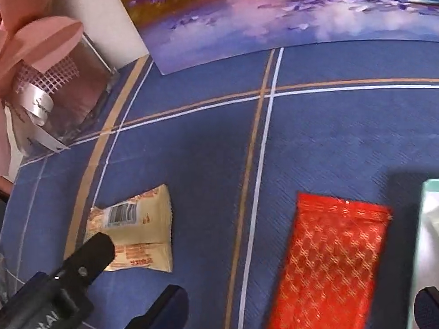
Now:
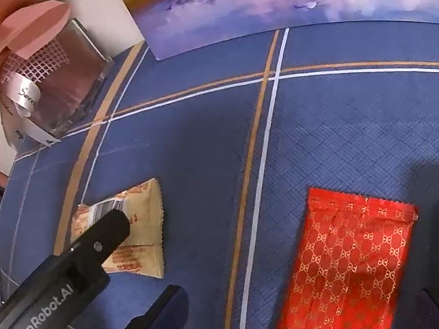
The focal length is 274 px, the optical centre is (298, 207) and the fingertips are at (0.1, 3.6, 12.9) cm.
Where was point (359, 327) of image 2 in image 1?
[341, 310]
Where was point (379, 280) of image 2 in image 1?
[357, 270]
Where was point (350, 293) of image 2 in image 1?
[333, 282]
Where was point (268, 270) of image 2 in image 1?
[264, 263]
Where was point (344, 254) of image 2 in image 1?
[328, 249]
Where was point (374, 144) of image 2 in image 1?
[356, 155]
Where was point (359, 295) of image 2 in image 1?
[341, 283]
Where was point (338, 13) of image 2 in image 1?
[327, 33]
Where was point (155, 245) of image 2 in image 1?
[165, 243]
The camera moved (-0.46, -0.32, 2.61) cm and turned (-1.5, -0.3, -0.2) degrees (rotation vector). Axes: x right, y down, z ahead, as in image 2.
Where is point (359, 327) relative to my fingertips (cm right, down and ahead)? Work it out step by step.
Same point in image 1: (341, 310)
Lens distortion: too large to triangulate
Estimated depth ≈ 11.9 cm
Right of the camera ≈ 2.9 cm
Down from the camera ≈ 5.7 cm
Offset = (right, down, depth) − fingertips = (2.9, 5.7, 11.9) − (0.1, 3.6, 12.9) = (2.8, 2.1, -1.0) cm
Between the fingers? maybe
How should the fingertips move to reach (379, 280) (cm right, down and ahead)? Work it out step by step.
Same point in image 1: (357, 270)
Lens distortion: too large to triangulate
Estimated depth ≈ 12.4 cm
Right of the camera ≈ 3.9 cm
Down from the camera ≈ 3.5 cm
Offset = (right, down, depth) − fingertips = (3.9, 3.5, 12.4) − (0.1, 3.6, 12.9) = (3.8, -0.1, -0.5) cm
Between the fingers? maybe
